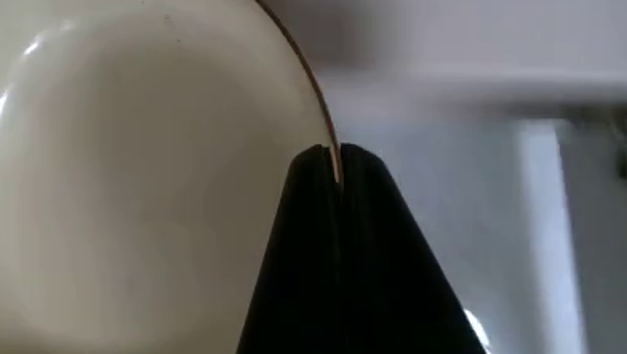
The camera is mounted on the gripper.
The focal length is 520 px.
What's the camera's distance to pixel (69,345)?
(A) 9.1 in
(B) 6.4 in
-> B
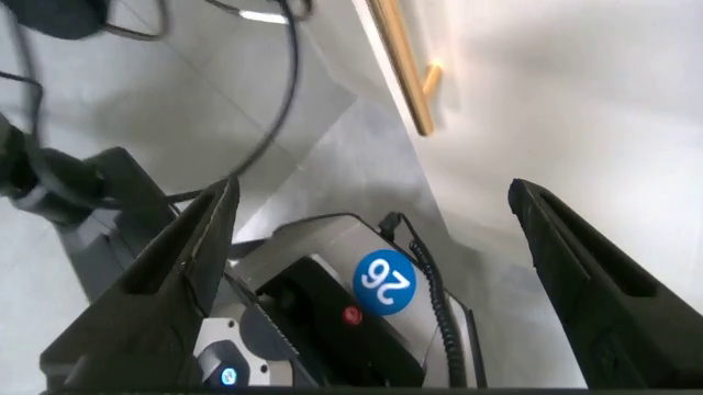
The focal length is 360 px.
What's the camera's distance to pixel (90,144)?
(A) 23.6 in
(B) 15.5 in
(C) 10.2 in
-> A
